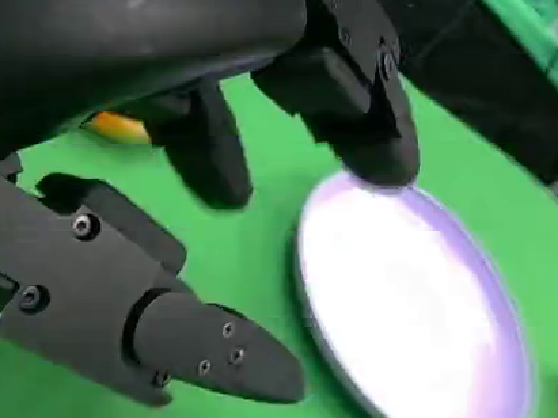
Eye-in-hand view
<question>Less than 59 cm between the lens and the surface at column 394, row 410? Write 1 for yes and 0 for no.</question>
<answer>1</answer>
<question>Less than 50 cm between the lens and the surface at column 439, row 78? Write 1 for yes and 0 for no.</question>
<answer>0</answer>
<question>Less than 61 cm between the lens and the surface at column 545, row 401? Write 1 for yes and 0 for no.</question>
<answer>1</answer>
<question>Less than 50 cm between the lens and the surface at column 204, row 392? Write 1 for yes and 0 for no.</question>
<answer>1</answer>
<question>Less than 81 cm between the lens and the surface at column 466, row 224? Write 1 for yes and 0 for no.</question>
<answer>1</answer>
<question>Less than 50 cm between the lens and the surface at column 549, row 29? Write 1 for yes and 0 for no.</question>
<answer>0</answer>
